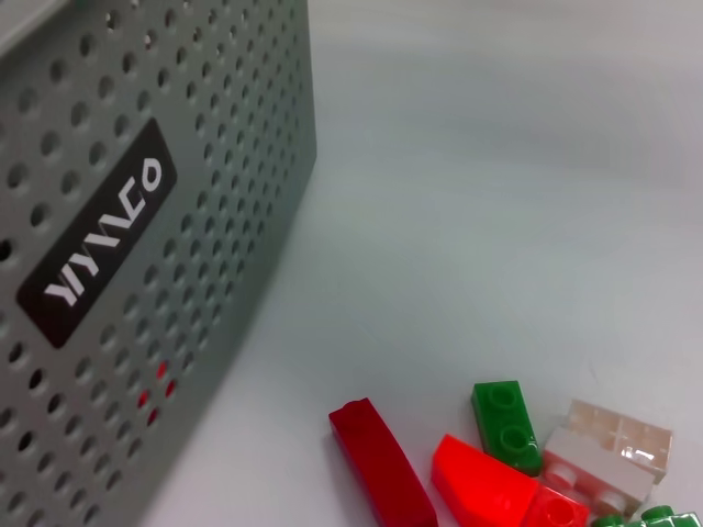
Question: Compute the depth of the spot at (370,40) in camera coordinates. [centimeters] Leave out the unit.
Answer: 39.8

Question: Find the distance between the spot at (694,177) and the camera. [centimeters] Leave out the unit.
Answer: 30.4

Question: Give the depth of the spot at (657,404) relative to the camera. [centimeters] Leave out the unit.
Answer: 23.1

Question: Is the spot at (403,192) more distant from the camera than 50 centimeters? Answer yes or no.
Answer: No.

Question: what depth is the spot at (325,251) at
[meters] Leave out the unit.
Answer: 0.287

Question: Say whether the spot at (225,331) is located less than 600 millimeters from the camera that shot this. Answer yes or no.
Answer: Yes.

